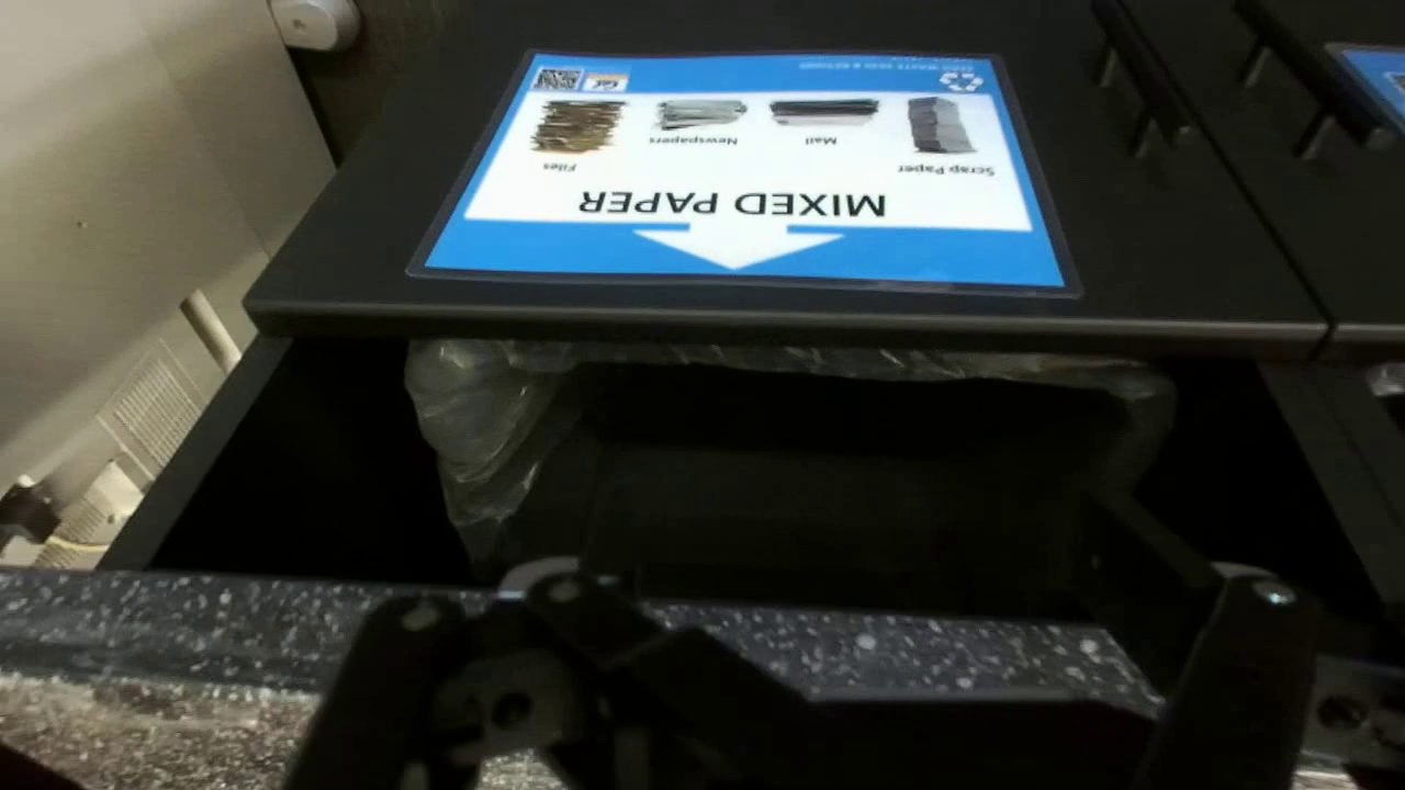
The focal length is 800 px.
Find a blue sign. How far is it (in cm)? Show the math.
Position in the image: (817, 168)
Endpoints: (478, 160), (1030, 175)
Span in pixels = √((1030 - 478)² + (175 - 160)²) = 552 px
True span ≈ 27.9 cm
Distance = focal length · true span / span in pixels = 800 · 27.9 / 552 = 40.4 cm
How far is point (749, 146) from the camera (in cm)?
42.0
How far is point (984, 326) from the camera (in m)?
0.329
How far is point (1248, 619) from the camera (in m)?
0.107
